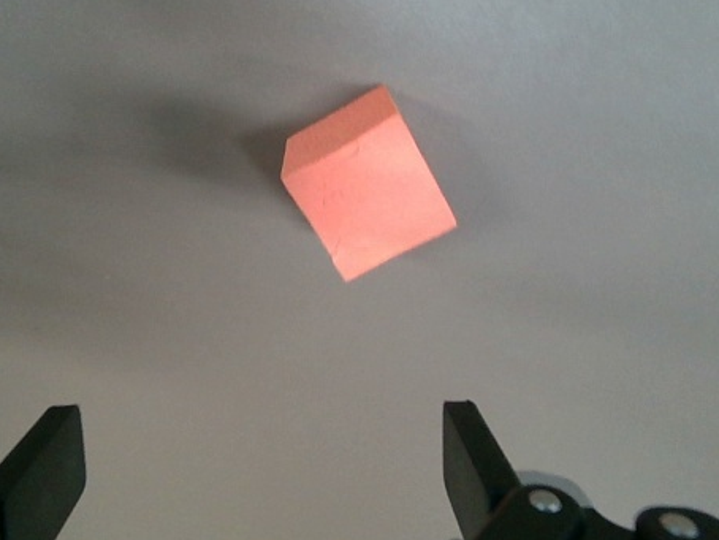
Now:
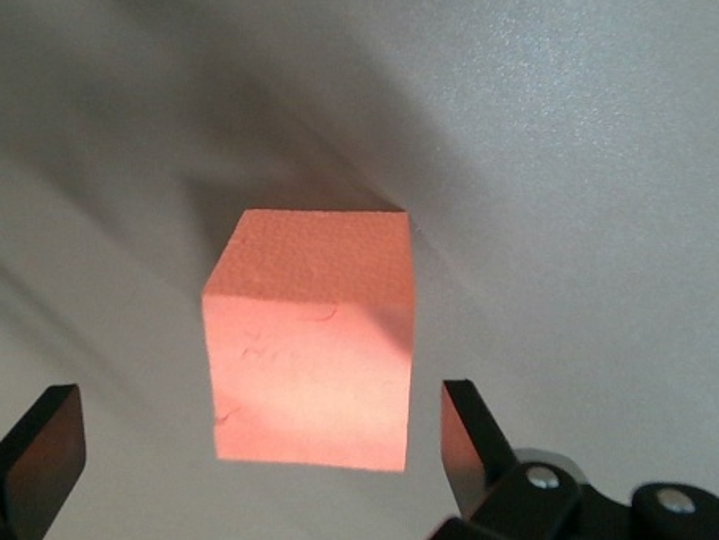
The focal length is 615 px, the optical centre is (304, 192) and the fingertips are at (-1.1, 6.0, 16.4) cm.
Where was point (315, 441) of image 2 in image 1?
[396, 233]
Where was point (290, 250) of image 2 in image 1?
[321, 137]
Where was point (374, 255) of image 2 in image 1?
[369, 109]
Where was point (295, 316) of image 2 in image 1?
[339, 161]
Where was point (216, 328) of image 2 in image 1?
[300, 194]
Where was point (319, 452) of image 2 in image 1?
[402, 239]
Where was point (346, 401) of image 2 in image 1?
[397, 198]
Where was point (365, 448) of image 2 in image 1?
[426, 222]
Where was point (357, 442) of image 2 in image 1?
[419, 221]
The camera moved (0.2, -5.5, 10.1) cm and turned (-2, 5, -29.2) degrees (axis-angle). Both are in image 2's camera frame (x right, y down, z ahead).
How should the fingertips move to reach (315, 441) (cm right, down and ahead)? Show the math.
In image 1: (396, 233)
Lens distortion: small
With the camera's turn undone = (396, 233) rotated by (2, -5, 29.2) degrees = (318, 238)
Disparity in y = 238 - 441 = -203 px
Pixels from centre = 238 - 192 = 46 px
Depth = (focal length * move down - pixels from centre * move ahead) / disparity = (615 * (-5.5) - 46 * 10.1) / (-203) = (-3382.5 - 464.6) / (-203) = -3847.1 / (-203) = 19.0 cm
Right of the camera = (x - centre x) * depth / focal length = (315 - 304) * 19.0 / 615 = 0.3 cm
Down from the camera = (y - centre y) * depth / focal length = (441 - 192) * 19.0 / 615 = 7.7 cm
From the fingertips = (right, down, depth) - fingertips = (0.3, 7.7, 19.0) - (-1.1, 6.0, 16.4) = (1.4, 1.7, 2.6) cm
Between the fingers? no
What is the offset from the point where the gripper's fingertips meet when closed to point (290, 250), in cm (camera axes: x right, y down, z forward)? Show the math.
In image 1: (321, 137)
Lens distortion: small
With the camera's turn undone = (321, 137) rotated by (2, -5, 29.2) degrees = (300, 118)
Disparity in y = 118 - 250 = -132 px
Pixels from centre = 118 - 192 = -74 px
Depth = (focal length * move down - pixels from centre * move ahead) / disparity = (615 * (-5.5) - (-74) * 10.1) / (-132) = (-3382.5 - (-747.4)) / (-132) = -2635.1 / (-132) = 20.0 cm
Right of the camera = (x - centre x) * depth / focal length = (290 - 304) * 20.0 / 615 = -0.5 cm
Down from the camera = (y - centre y) * depth / focal length = (250 - 192) * 20.0 / 615 = 1.9 cm
From the fingertips = (right, down, depth) - fingertips = (-0.5, 1.9, 20.0) - (-1.1, 6.0, 16.4) = (0.6, -4.1, 3.6) cm
Between the fingers? no
